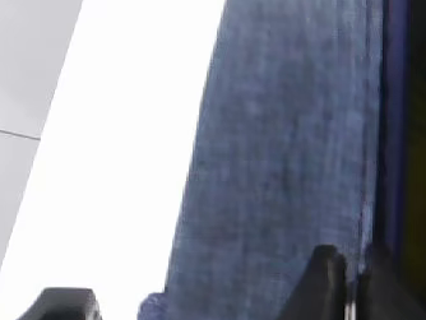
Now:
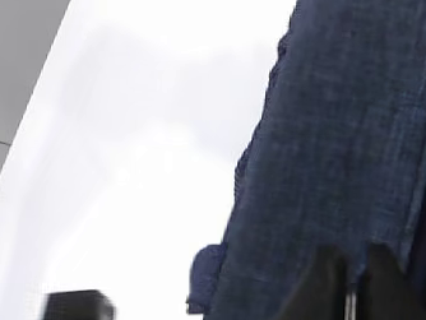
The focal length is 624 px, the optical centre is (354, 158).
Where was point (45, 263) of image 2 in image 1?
[75, 255]
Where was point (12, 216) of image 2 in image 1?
[43, 210]
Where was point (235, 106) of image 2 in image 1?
hidden
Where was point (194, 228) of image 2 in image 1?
hidden
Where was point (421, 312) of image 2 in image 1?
on the gripper
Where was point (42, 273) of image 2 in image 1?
[73, 266]
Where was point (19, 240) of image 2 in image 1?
[51, 234]
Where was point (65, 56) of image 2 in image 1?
[83, 47]
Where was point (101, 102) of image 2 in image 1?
[118, 90]
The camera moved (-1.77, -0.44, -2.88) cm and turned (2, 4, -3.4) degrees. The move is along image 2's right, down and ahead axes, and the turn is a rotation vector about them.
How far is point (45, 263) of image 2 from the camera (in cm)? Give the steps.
In image 1: (75, 255)
Lens distortion: small
Corrected for the turn = (75, 255) rotated by (-2, -4, 3.4) degrees = (13, 262)
Shift in x = 13 - 45 = -32 px
Pixels from centre = 13 - 354 = -341 px
Depth = (focal length * move right - pixels from centre * move ahead) / shift = (624 * (-1.77) - (-341) * (-2.88)) / (-32) = (-1104.48 - 982.08) / (-32) = -2086.56 / (-32) = 65.2 cm
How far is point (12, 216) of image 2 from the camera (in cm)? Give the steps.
In image 1: (43, 210)
Lens distortion: small
Corrected for the turn = (43, 210) rotated by (-2, -4, 3.4) degrees = (-18, 214)
Shift in x = -18 - 12 = -30 px
Pixels from centre = -18 - 354 = -372 px
Depth = (focal length * move right - pixels from centre * move ahead) / shift = (624 * (-1.77) - (-372) * (-2.88)) / (-30) = (-1104.48 - 1071.36) / (-30) = -2175.84 / (-30) = 72.5 cm
